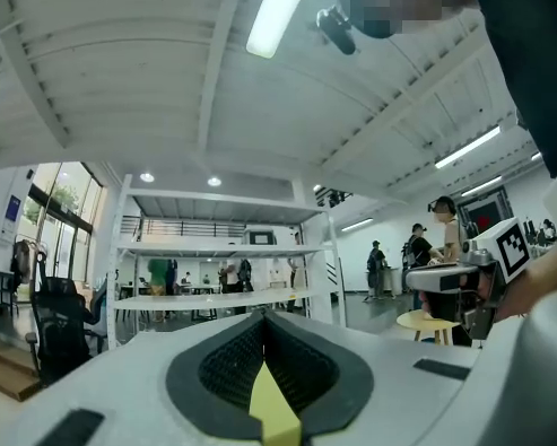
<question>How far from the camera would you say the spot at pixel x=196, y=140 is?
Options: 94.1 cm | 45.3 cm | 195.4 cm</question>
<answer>195.4 cm</answer>
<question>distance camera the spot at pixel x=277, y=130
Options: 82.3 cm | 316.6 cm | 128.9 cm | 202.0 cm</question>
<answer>202.0 cm</answer>
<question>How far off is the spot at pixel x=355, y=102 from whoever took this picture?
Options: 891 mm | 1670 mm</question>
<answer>1670 mm</answer>
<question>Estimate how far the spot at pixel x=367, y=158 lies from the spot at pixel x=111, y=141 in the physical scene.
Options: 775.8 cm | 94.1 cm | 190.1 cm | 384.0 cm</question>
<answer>384.0 cm</answer>
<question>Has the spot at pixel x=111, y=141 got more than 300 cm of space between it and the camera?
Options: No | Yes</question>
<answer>No</answer>
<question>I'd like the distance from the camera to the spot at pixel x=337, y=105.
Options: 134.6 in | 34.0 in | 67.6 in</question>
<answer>67.6 in</answer>
